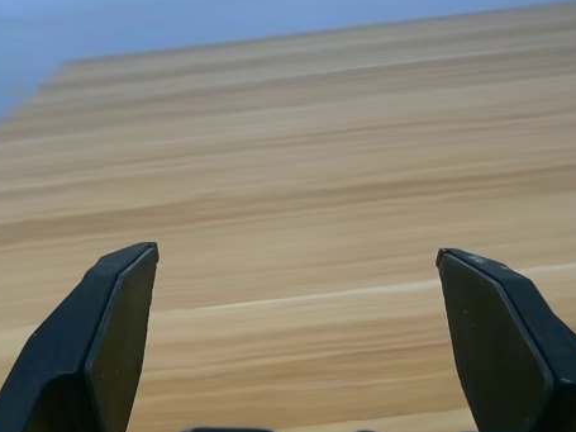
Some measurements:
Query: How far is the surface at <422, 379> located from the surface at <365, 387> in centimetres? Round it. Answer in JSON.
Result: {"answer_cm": 3}
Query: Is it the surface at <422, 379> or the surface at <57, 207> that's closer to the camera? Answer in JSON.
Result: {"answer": "surface at <422, 379>"}
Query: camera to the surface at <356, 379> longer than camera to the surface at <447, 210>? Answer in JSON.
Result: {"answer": false}
